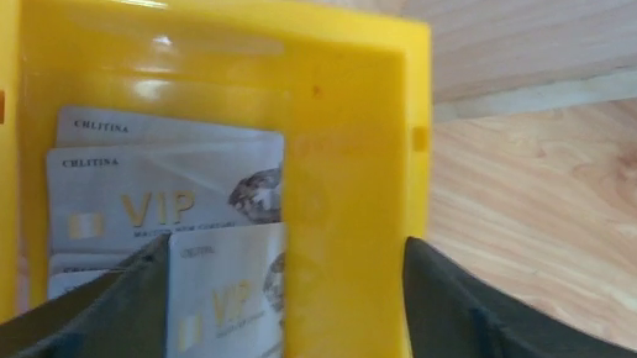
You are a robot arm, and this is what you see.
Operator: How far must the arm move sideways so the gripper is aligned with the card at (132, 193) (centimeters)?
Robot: From here, 5.6 cm to the left.
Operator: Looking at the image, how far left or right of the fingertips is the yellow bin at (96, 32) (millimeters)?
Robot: 52 mm to the left, more or less.
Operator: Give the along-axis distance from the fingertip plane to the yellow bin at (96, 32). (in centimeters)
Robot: Roughly 4.1 cm ahead of the tips.
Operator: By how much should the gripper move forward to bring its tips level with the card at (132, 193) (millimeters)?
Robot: 37 mm.
